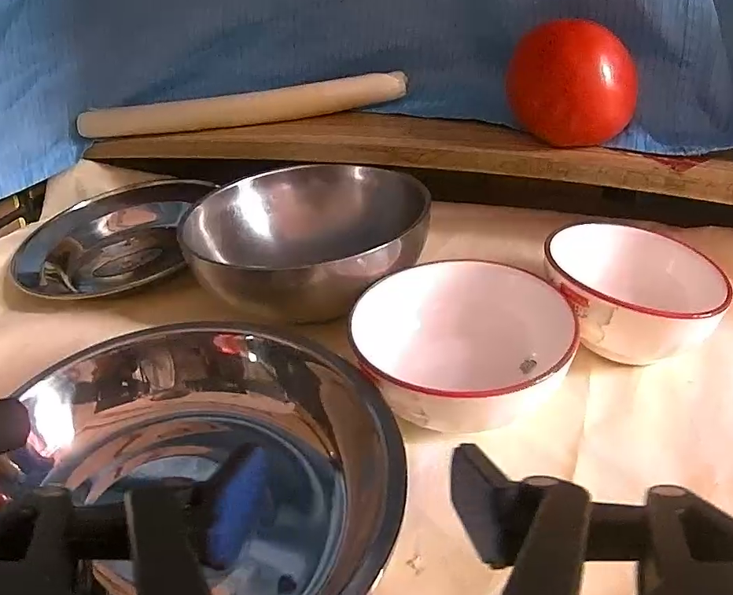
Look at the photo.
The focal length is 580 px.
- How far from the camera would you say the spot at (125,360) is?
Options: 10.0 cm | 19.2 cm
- 19.2 cm
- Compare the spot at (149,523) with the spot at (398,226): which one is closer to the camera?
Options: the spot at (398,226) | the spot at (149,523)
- the spot at (149,523)
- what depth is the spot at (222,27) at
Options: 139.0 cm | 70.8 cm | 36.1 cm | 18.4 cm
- 36.1 cm
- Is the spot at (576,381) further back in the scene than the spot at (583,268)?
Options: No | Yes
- No
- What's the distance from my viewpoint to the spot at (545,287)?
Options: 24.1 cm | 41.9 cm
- 24.1 cm
